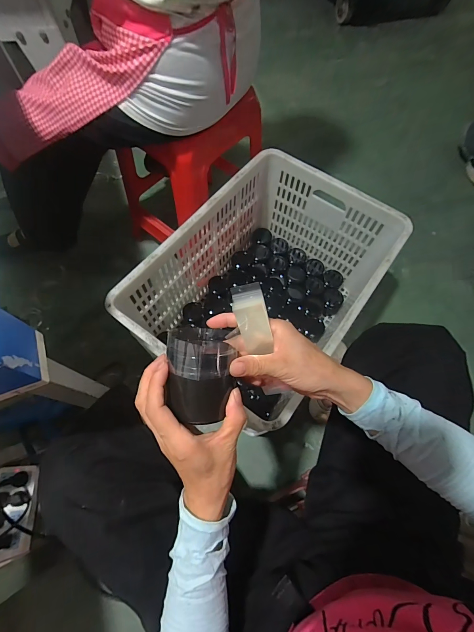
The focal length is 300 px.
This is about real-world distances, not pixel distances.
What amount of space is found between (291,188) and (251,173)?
133 mm

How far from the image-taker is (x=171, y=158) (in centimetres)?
64.6

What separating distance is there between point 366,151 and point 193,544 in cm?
137.1

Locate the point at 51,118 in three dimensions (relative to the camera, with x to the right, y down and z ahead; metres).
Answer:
(-0.367, -0.389, 0.583)

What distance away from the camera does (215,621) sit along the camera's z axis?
286 mm

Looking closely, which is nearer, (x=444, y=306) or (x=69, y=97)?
(x=69, y=97)

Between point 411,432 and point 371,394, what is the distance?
0.166ft

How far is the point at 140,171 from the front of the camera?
3.125 feet

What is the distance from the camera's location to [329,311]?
937 mm

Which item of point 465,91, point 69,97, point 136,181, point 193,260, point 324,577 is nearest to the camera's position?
point 324,577

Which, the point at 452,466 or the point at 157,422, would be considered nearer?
the point at 157,422

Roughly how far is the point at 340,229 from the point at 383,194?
48.3 cm

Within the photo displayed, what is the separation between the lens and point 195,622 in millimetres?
275

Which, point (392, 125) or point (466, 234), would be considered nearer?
point (466, 234)

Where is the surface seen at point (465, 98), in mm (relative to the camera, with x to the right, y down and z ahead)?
(969, -919, 1250)

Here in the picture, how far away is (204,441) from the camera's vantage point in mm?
260

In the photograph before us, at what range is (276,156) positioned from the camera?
766 mm

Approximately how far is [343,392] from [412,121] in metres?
1.539

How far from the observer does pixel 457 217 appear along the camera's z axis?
44.30 inches

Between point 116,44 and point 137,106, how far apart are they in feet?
0.278

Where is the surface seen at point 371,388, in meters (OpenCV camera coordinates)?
(0.132, 0.070, 0.288)

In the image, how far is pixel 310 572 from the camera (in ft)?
1.135

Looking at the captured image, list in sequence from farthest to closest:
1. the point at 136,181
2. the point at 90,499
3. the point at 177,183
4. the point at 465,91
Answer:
1. the point at 465,91
2. the point at 136,181
3. the point at 177,183
4. the point at 90,499
